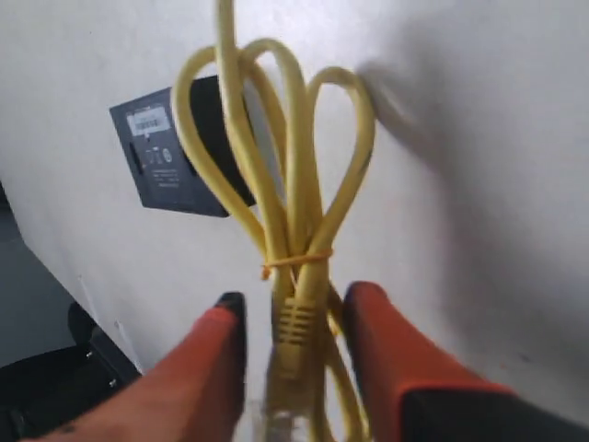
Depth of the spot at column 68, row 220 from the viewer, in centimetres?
52.3 cm

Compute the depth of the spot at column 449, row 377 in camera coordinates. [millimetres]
76 mm

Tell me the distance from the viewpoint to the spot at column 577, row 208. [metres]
0.099 m

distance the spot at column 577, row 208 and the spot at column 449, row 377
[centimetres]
5.0 cm

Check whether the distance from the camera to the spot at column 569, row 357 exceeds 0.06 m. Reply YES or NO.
YES

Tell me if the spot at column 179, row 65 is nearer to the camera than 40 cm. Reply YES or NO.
YES

